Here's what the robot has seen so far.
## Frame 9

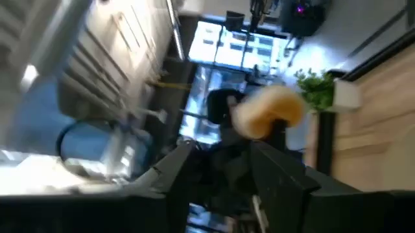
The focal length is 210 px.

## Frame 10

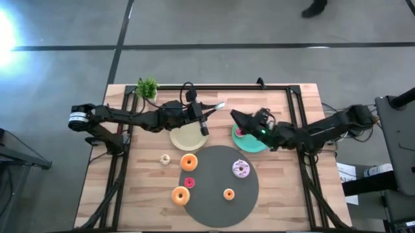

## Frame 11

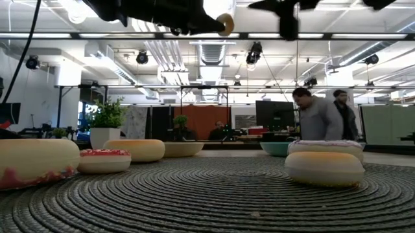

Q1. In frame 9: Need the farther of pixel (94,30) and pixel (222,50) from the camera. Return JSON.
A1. {"estimate": "pixel (222,50)"}

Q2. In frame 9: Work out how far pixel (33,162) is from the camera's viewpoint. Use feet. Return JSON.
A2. {"estimate_ft": 7.0}

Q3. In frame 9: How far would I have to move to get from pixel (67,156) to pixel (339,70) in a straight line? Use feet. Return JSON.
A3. {"estimate_ft": 8.2}

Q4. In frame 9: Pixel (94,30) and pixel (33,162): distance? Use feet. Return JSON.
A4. {"estimate_ft": 5.7}

